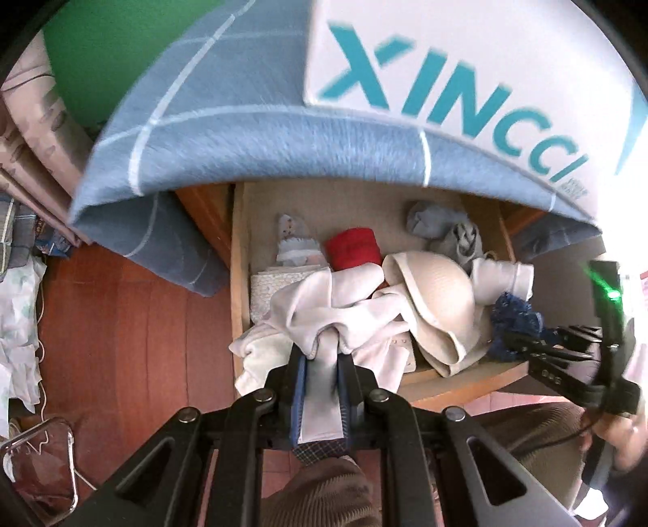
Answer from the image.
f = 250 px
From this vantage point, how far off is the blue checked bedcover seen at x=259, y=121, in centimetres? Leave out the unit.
8.1
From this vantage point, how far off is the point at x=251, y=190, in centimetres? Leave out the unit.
32.3
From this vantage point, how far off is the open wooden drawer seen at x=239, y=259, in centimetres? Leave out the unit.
24.4
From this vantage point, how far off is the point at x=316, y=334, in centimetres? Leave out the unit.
10.9
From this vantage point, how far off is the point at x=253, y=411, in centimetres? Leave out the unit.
6.3
